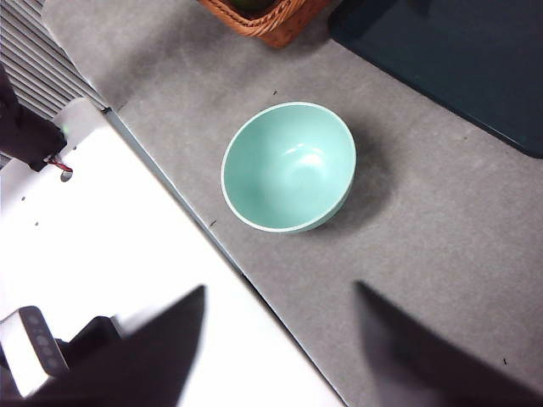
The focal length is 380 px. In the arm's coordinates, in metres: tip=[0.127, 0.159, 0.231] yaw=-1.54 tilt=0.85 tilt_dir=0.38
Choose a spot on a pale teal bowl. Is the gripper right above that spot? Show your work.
Pale teal bowl: pixel (289, 163)
Spot straight below the gripper: (374, 340)
Gap right in the picture ≈ -0.064 m
Gap up in the picture ≈ 0.164 m
Picture right, in the arm's axes = (cos(yaw), sin(yaw)) = (cos(-1.54), sin(-1.54)) = (0.031, -1.000)
Picture up, in the arm's axes = (-sin(yaw), cos(yaw)) = (1.000, 0.031)
Move = gap right * picture right + gap up * picture up = -0.064 * (0.031, -1.000) + 0.164 * (1.000, 0.031) = (0.162, 0.069) m
Goal = tip + move = (0.127, 0.159) + (0.162, 0.069) = (0.289, 0.228) m
Length of the move = sqrt(0.162^2 + 0.069^2) = 0.176 m
Lined up (within 0.02 m)? 0.176 >= 0.02, so no
